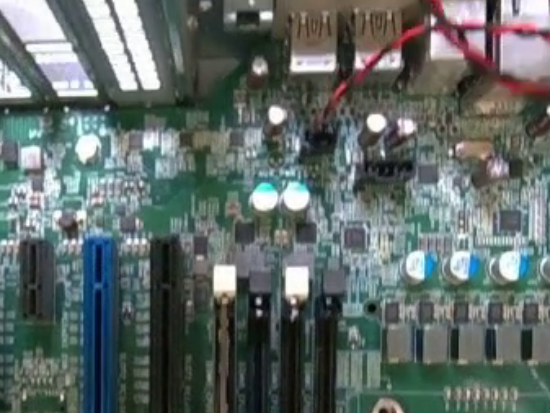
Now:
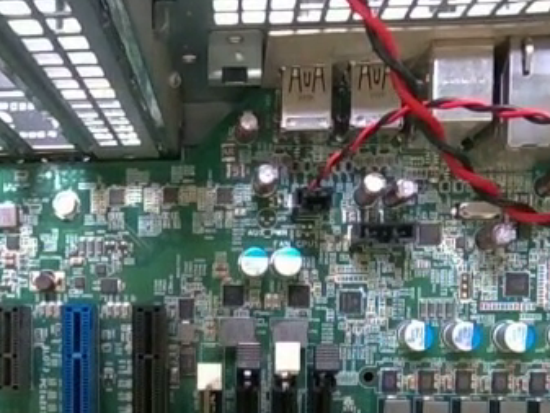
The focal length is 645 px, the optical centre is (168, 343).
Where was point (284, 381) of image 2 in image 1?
[293, 308]
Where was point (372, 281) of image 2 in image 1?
[375, 218]
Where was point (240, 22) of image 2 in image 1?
out of view
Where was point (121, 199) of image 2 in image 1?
[140, 144]
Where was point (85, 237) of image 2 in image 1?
[106, 179]
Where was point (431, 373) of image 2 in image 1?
[431, 303]
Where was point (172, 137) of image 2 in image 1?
[188, 84]
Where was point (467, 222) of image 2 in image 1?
[463, 162]
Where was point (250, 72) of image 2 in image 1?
[262, 15]
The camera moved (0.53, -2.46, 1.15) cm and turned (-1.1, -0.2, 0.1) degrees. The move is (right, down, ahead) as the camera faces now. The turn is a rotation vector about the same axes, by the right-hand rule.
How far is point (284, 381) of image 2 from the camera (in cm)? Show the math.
Match in image 1: (293, 308)
Lens distortion: small
With the camera's turn undone = (293, 308) rotated by (1.1, 0.2, -0.1) degrees = (295, 295)
Shift in y = 295 - 381 = -86 px
Pixels from centre = 295 - 343 = -48 px
Depth = (focal length × move down - pixels from centre × move ahead) / shift = (645 × (-2.46) - (-48) × 1.15) / (-86) = (-1586.7 - (-55.2)) / (-86) = -1531.5 / (-86) = 17.8 cm
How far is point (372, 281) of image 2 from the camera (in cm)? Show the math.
Match in image 1: (375, 218)
Lens distortion: small
With the camera's turn undone = (375, 218) rotated by (1.1, 0.2, -0.1) degrees = (378, 205)
Shift in y = 205 - 281 = -76 px
Pixels from centre = 205 - 343 = -138 px
Depth = (focal length × move down - pixels from centre × move ahead) / shift = (645 × (-2.46) - (-138) × 1.15) / (-76) = (-1586.7 - (-158.7)) / (-76) = -1428 / (-76) = 18.8 cm
